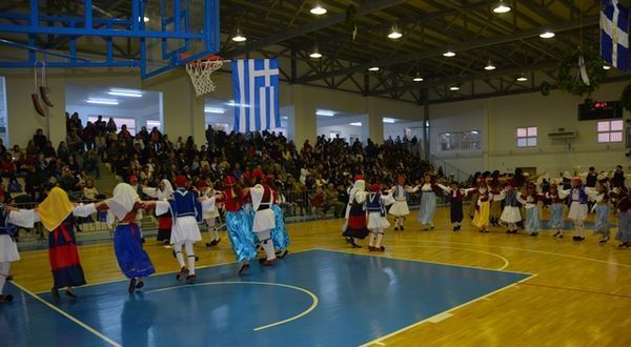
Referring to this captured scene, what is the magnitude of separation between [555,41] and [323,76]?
12247 millimetres

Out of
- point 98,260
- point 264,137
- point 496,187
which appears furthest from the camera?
point 264,137

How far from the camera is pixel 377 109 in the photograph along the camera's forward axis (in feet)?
113

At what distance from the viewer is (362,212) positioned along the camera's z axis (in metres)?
12.3

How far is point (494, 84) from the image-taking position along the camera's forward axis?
35.6 metres

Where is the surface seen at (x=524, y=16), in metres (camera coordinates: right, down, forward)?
(8.69, -6.54, 20.89)

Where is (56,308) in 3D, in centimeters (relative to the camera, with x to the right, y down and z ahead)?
(-376, 196, 727)

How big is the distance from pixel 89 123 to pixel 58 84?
1.88 metres

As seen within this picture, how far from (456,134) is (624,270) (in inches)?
1116

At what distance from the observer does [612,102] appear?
29375mm

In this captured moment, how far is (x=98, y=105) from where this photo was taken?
28984 millimetres

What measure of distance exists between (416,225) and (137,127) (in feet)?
67.8

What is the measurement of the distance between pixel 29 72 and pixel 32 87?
0.66 metres

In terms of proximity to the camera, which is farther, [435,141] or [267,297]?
[435,141]

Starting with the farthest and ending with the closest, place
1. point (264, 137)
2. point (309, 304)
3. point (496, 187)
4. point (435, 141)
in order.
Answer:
point (435, 141) > point (264, 137) > point (496, 187) > point (309, 304)

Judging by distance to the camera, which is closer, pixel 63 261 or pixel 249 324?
pixel 249 324

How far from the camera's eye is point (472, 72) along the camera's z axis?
1248 inches

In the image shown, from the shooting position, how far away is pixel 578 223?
13.5 m

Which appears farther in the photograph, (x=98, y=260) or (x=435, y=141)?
(x=435, y=141)

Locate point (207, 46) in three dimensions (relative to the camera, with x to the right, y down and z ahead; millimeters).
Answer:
(-2025, -2381, 9430)

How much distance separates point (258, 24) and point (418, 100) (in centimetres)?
1874

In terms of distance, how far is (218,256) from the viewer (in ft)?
38.7

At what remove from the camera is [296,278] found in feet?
29.7
